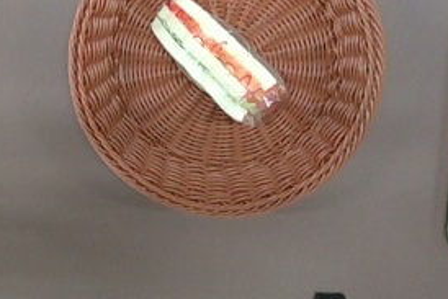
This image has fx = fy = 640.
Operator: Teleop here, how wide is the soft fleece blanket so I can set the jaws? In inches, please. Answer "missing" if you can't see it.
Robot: missing
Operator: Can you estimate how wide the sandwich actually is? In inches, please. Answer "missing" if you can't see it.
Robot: 2.1 inches
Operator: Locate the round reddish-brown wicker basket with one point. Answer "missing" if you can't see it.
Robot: (x=125, y=123)
